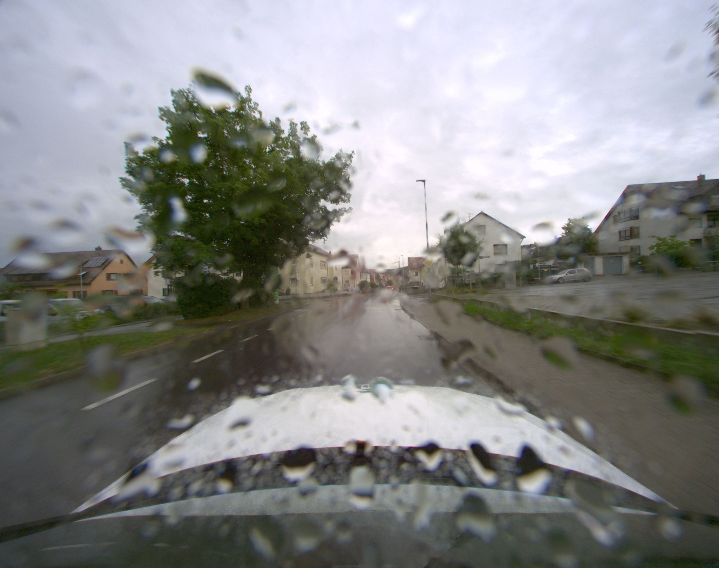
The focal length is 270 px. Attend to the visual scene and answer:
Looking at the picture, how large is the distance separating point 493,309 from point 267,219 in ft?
35.1

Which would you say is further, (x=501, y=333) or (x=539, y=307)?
(x=539, y=307)

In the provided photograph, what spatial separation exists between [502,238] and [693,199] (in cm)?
2408

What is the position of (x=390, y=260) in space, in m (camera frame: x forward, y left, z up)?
(18.23, -1.74, 1.47)

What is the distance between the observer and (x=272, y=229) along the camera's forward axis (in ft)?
47.0

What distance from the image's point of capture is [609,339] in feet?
16.0

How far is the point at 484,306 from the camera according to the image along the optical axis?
34.4 ft

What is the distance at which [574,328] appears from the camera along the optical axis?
5617 mm

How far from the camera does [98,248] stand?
43518 mm

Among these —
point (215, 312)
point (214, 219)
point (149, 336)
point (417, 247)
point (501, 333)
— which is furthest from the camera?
point (417, 247)

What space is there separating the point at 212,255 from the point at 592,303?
1340cm

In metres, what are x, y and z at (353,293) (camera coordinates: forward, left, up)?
(54.39, 2.18, -2.29)

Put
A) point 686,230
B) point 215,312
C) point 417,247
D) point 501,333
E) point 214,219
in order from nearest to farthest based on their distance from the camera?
point 501,333 → point 214,219 → point 215,312 → point 417,247 → point 686,230

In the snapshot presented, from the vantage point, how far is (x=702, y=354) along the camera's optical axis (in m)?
3.60

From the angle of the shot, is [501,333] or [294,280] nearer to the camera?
[501,333]

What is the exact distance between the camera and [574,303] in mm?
8512

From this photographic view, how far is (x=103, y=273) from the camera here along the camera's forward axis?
132 feet

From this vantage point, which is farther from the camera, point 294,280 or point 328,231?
point 294,280

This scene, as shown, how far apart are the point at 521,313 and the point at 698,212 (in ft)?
148

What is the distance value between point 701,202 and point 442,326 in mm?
48169

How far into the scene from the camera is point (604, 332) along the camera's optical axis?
204 inches

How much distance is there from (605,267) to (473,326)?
37659 mm

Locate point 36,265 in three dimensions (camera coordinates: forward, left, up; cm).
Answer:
(4223, 5156, 265)
